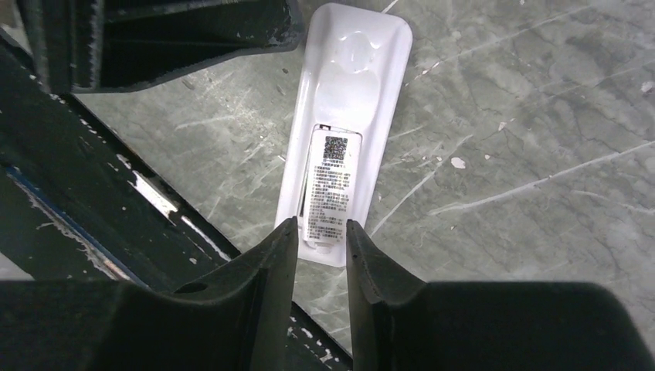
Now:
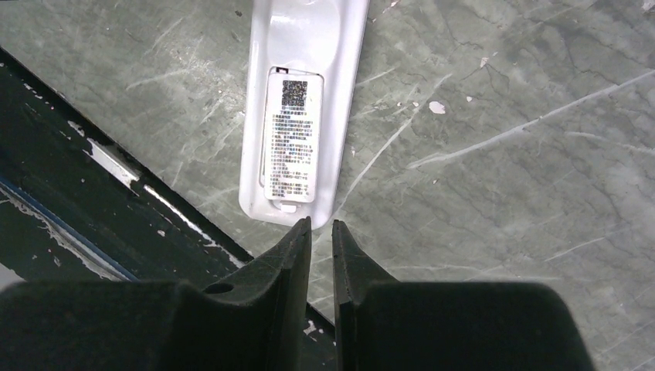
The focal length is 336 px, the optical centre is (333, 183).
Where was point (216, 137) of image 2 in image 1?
[254, 176]
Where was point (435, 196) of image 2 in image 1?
[452, 241]
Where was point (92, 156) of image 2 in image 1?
[135, 187]
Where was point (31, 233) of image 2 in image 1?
[69, 254]
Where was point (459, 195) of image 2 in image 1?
[474, 240]
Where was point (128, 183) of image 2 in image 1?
[167, 213]
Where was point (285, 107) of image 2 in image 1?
[326, 159]
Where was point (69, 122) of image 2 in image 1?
[117, 155]
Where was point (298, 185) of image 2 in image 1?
[333, 230]
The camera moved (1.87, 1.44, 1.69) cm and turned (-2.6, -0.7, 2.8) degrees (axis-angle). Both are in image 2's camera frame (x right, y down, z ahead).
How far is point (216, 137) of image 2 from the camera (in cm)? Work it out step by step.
Same point in image 1: (254, 176)
Lens distortion: small
With the camera's turn undone = (254, 176) rotated by (2.6, 0.7, -2.8) degrees = (258, 165)
Disparity in x = 258 - 216 = 42 px
Pixels from centre = 258 - 333 = -75 px
Depth = (focal length * move right - pixels from centre * move ahead) / disparity = (336 * 1.87 - (-75) * 1.69) / 42 = (628.32 - (-126.75)) / 42 = 755.07 / 42 = 18.0 cm
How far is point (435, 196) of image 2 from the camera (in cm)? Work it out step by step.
Same point in image 1: (452, 241)
Lens distortion: small
With the camera's turn undone = (452, 241) rotated by (2.6, 0.7, -2.8) degrees = (458, 220)
Disparity in y = 220 - 196 = 24 px
Pixels from centre = 220 - 183 = 37 px
Depth = (focal length * move down - pixels from centre * move ahead) / disparity = (336 * 1.44 - 37 * 1.69) / 24 = (483.84 - 62.53) / 24 = 421.31 / 24 = 17.6 cm
